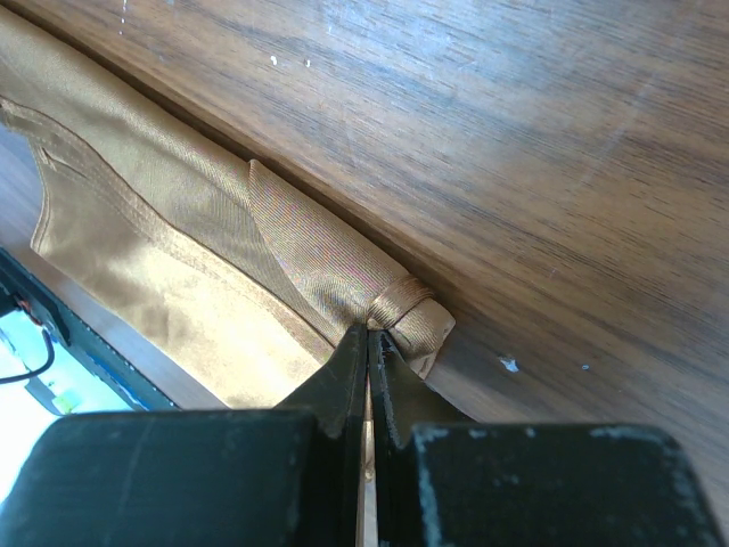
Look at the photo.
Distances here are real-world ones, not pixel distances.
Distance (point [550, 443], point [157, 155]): 171 millimeters
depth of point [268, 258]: 160 millimeters
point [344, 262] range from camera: 129 millimeters
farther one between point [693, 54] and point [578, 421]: Point [693, 54]
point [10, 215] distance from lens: 371 millimeters
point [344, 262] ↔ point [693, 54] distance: 89 millimeters
